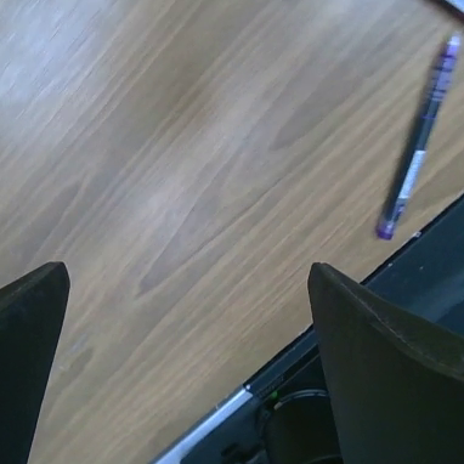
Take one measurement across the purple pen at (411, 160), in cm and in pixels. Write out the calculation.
True span ≈ 12.0 cm
Endpoints: (384, 238), (456, 33)
Apparent span = √((456 - 384)² + (238 - 33)²) = 217 px
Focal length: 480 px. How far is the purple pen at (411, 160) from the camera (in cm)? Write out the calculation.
Distance = focal length × true span / apparent span = 480 × 12.0 / 217 = 26.5 cm
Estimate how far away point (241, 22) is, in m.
0.24
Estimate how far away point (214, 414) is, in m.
0.35
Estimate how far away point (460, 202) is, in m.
0.30
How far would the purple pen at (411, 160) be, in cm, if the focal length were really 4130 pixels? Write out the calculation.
Distance = focal length × true span / apparent span = 4130 × 12.0 / 217 = 228.4 cm
